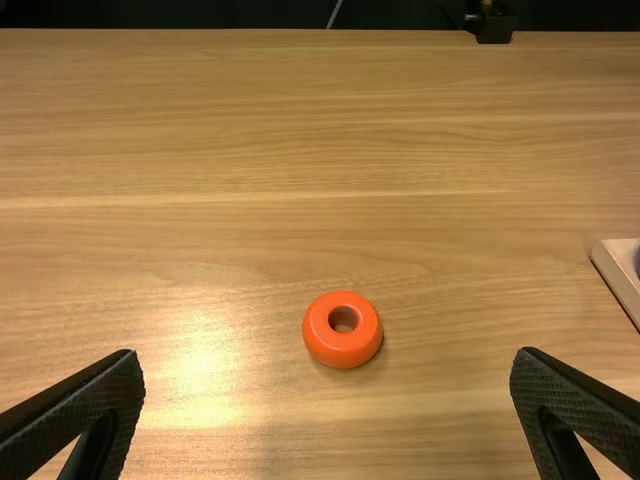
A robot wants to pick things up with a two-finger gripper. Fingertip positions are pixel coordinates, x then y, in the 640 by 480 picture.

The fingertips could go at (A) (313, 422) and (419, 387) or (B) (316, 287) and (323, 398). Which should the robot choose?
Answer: B

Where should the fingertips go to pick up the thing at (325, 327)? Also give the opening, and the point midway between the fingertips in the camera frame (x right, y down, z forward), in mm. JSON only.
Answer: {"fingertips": [[285, 328], [398, 344]], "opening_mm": 63, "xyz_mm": [10, 55, 217]}

